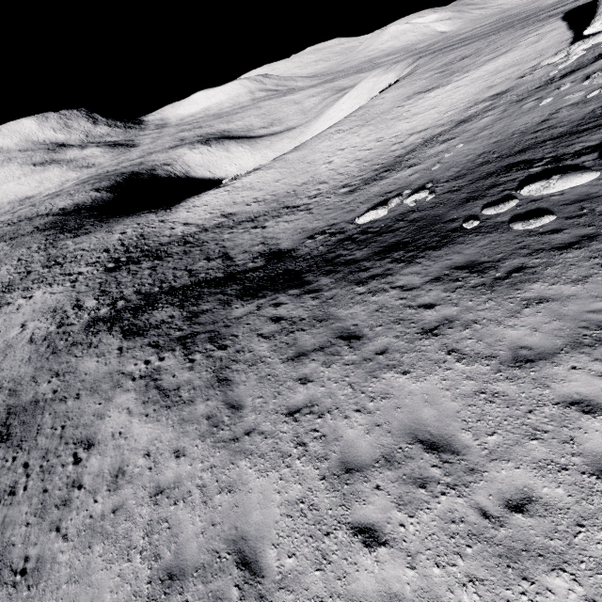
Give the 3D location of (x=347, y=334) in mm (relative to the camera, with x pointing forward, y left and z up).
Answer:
(9477, -1466, -1051)

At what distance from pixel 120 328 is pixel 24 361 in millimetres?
7072

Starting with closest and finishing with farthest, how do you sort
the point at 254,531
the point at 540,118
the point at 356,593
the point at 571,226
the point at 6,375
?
the point at 356,593 → the point at 254,531 → the point at 571,226 → the point at 540,118 → the point at 6,375

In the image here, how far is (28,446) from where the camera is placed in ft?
41.1

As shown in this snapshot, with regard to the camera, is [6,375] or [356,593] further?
[6,375]

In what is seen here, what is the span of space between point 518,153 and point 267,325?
49.2 ft

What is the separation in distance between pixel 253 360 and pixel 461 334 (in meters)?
6.75

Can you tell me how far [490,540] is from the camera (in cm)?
432

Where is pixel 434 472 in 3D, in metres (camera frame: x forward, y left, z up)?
(5.31, -2.35, -3.03)

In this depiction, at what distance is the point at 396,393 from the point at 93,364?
1684 cm

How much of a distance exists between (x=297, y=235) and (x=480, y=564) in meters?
20.6

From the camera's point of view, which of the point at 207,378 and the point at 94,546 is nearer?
the point at 94,546

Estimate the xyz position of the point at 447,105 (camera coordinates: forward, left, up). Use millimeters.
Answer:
(31188, -15155, 20223)

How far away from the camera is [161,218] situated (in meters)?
44.7

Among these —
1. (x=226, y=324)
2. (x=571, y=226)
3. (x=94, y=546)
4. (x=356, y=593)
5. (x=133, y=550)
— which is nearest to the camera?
(x=356, y=593)

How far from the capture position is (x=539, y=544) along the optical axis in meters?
4.06

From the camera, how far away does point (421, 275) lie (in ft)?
33.0

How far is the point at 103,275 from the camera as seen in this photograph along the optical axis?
31.5 m

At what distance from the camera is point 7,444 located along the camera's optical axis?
1314 cm

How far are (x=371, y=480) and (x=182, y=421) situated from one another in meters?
6.59

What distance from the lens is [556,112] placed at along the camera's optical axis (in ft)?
55.0

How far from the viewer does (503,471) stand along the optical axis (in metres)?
4.84

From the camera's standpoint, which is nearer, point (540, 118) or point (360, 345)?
point (360, 345)
